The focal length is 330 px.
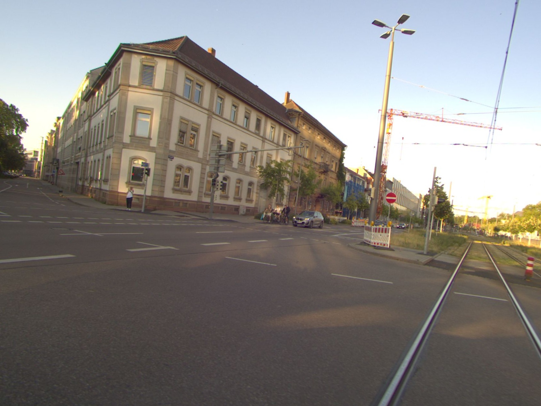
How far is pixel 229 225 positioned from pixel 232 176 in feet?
41.8

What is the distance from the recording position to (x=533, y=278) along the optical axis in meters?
12.2

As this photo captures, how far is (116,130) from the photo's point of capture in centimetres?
2747

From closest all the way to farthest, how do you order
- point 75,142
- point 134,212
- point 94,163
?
point 134,212 → point 94,163 → point 75,142

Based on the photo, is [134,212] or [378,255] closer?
[378,255]

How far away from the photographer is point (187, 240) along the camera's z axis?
12.1 meters

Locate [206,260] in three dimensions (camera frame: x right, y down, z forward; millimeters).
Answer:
(-1592, 1388, 8448)

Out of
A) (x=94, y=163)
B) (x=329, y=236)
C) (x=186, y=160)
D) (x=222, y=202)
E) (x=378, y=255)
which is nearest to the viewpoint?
(x=378, y=255)

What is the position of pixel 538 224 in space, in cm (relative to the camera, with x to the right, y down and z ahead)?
(4695, 354, 5592)

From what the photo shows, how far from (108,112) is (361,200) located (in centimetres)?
5261

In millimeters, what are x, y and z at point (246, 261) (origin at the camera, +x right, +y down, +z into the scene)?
(-633, 1511, 8915)

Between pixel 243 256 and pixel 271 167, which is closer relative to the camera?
pixel 243 256

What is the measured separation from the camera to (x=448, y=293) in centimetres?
774

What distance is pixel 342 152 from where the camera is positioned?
66.2 metres

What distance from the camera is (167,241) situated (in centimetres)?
1118

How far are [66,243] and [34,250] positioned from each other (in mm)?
1204

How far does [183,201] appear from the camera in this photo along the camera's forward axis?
98.6 feet

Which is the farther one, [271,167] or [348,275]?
[271,167]

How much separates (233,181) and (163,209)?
10.2 metres

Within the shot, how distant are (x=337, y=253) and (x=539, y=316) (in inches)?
290

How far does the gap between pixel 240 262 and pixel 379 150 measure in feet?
43.4

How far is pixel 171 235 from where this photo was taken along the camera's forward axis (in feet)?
43.8

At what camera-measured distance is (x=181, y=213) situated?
28.9 meters
